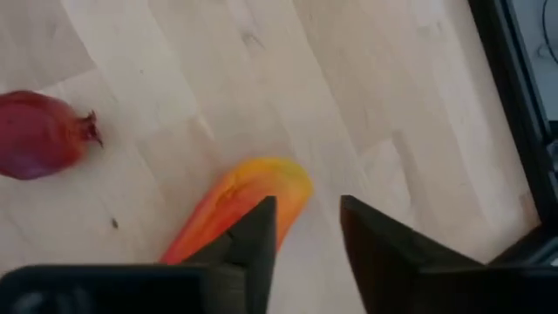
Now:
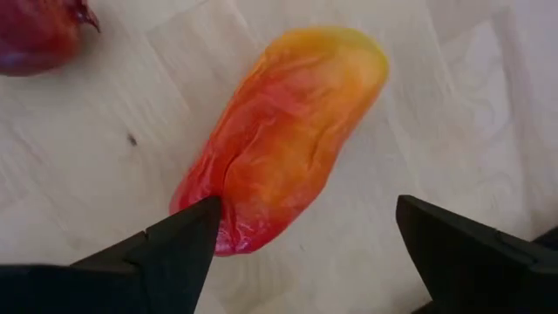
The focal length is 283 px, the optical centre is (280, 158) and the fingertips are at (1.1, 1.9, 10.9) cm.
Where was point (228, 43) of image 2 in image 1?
[199, 152]
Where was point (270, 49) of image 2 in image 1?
[237, 170]
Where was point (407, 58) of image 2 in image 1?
[334, 165]
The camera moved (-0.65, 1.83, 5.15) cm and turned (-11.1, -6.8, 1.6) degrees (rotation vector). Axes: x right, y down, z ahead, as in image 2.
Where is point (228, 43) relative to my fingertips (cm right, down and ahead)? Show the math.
Match in image 1: (199, 152)
Lens distortion: small
Corrected for the turn = (199, 152) rotated by (11.1, 6.8, -1.6) degrees = (232, 99)
Disparity in y = 99 - 43 = 56 px
Pixels from centre = 99 - 158 = -59 px
Depth = (focal length · move down - pixels from centre · move ahead) / disparity = (283 · 1.83 - (-59) · 5.15) / 56 = (517.89 - (-303.85)) / 56 = 821.74 / 56 = 14.7 cm
Right of the camera = (x - centre x) · depth / focal length = (228 - 280) · 14.7 / 283 = -2.7 cm
Down from the camera = (y - centre y) · depth / focal length = (43 - 158) · 14.7 / 283 = -6.0 cm
Offset = (right, down, depth) - fingertips = (-2.7, -6.0, 14.7) - (1.1, 1.9, 10.9) = (-3.8, -7.9, 3.8) cm
Would the fingertips close on that exact spot? no
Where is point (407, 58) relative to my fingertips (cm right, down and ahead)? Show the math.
Match in image 1: (334, 165)
Lens distortion: small
Corrected for the turn = (334, 165) rotated by (11.1, 6.8, -1.6) degrees = (370, 107)
Disparity in y = 107 - 58 = 49 px
Pixels from centre = 107 - 158 = -51 px
Depth = (focal length · move down - pixels from centre · move ahead) / disparity = (283 · 1.83 - (-51) · 5.15) / 49 = (517.89 - (-262.65)) / 49 = 780.54 / 49 = 15.9 cm
Right of the camera = (x - centre x) · depth / focal length = (407 - 280) · 15.9 / 283 = 7.1 cm
Down from the camera = (y - centre y) · depth / focal length = (58 - 158) · 15.9 / 283 = -5.6 cm
Offset = (right, down, depth) - fingertips = (7.1, -5.6, 15.9) - (1.1, 1.9, 10.9) = (6.0, -7.5, 5.0) cm
Would the fingertips close on that exact spot? no
